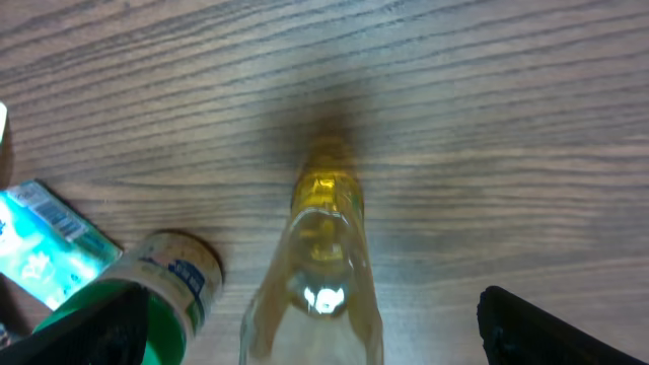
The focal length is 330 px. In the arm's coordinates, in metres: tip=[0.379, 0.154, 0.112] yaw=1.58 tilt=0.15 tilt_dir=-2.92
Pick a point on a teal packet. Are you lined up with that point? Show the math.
Teal packet: pixel (57, 252)
Going straight down, the gripper lands at: (328, 183)
Gap right in the image ≈ -0.168 m
Gap up in the image ≈ -0.040 m
Image right, in the arm's axes = (cos(yaw), sin(yaw)) = (cos(1.58), sin(1.58)) = (-0.009, 1.000)
Image up, in the arm's axes = (-sin(yaw), cos(yaw)) = (-1.000, -0.009)
Move = gap right × image right + gap up × image up = -0.168 × (-0.009, 1.000) + (-0.040) × (-1.000, -0.009) = (0.042, -0.168) m
Goal = tip + move = (0.379, 0.154) + (0.042, -0.168) = (0.421, -0.014) m
Distance to move = √(0.042² + (-0.168)²) = 0.173 m
Lined up (within 0.02 m)? 0.173 ≥ 0.02, so no
